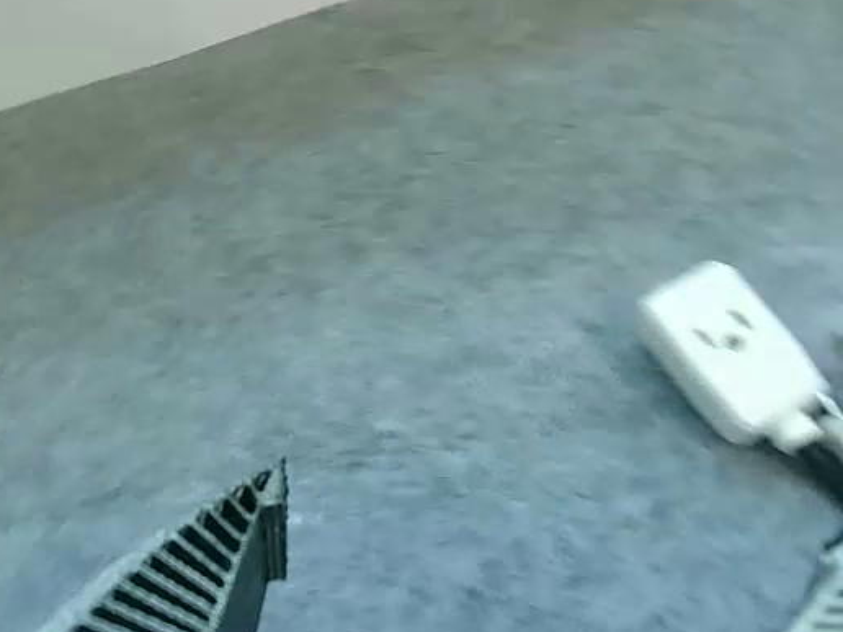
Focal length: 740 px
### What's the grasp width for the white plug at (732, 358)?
approximately 0.035 m

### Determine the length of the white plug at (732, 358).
approximately 0.061 m

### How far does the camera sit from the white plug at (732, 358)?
approximately 0.222 m

